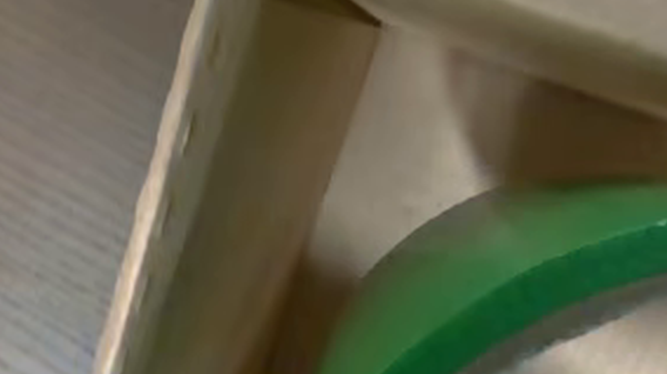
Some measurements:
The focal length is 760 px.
The camera sees the surface at column 513, row 125 at a depth of 17.8 centimeters.
The estimated depth of the green roll near column 644, row 259 from the camera is 6.4 centimeters.
The surface at column 137, row 182 sits 20.0 centimeters from the camera.
The surface at column 600, row 349 lies at roughly 18.2 centimeters from the camera.
The photo places the surface at column 59, row 311 at a depth of 21.1 centimeters.
In this photo, of the surface at column 137, row 50 and the surface at column 482, row 311, the one closer to the camera is the surface at column 482, row 311.
Relative to the camera, the surface at column 22, row 274 sits at a depth of 21.1 centimeters.
